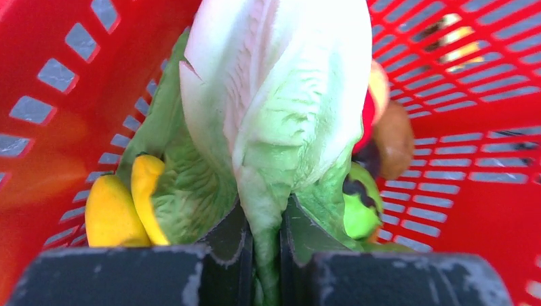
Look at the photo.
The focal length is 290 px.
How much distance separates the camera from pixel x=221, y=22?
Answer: approx. 4.2 inches
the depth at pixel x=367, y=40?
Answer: approx. 4.3 inches
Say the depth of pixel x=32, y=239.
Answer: approx. 6.5 inches
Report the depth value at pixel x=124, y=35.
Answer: approx. 5.4 inches
